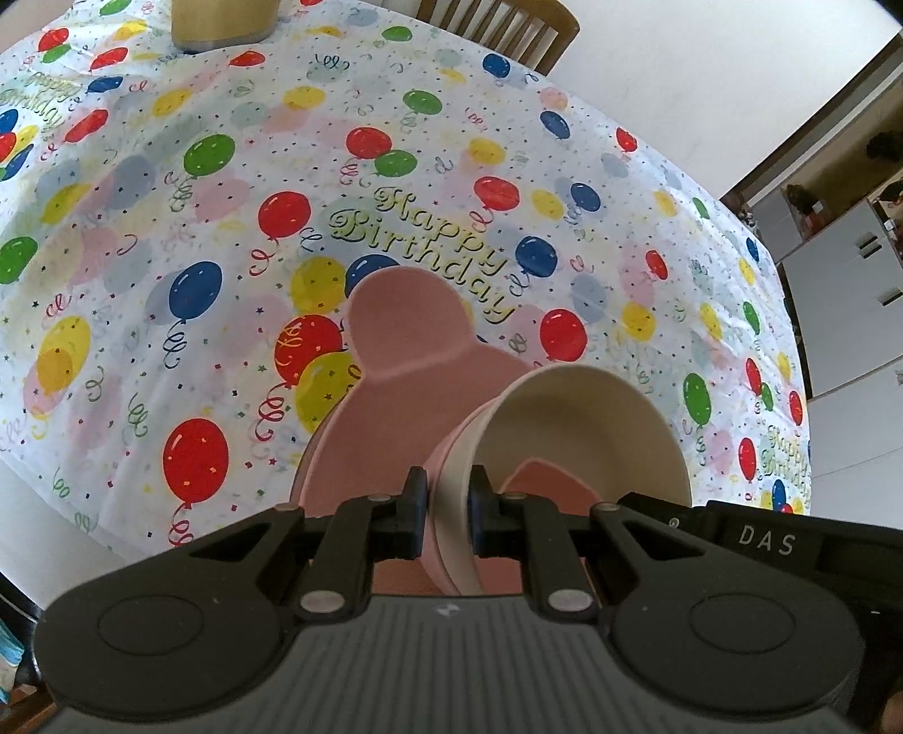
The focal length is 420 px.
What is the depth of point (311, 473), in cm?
17.5
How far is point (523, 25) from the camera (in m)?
0.846
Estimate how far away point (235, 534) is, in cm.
7.9
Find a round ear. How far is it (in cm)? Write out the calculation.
Position in the image: (406, 317)
Opposite edges: (384, 268), (420, 361)
Size in the image = √((420 - 384)² + (361 - 268)²) = 100 px
True size ≈ 5.4 cm
Distance = focal length × true size / size in the image = 420 × 5.4 / 100 = 22.7 cm
